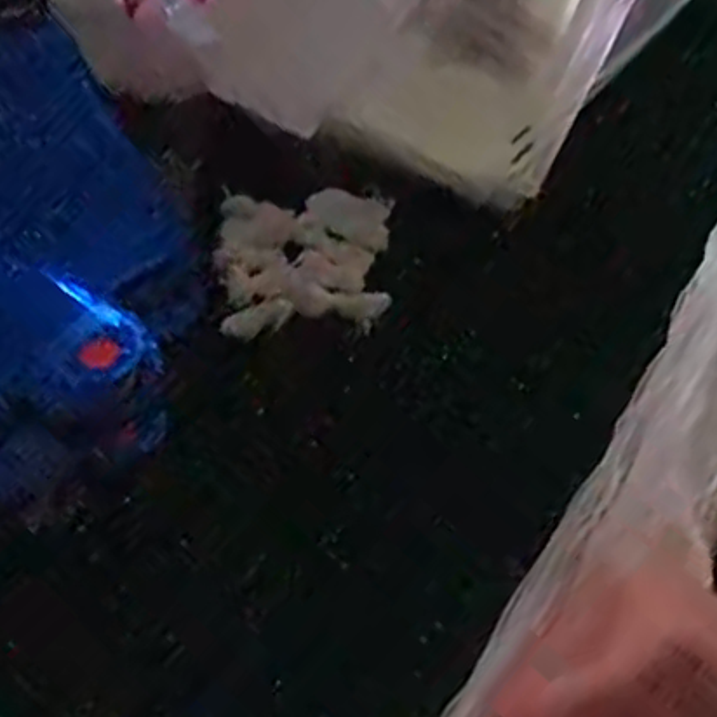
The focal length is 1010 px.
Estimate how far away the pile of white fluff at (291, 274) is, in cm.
46.0
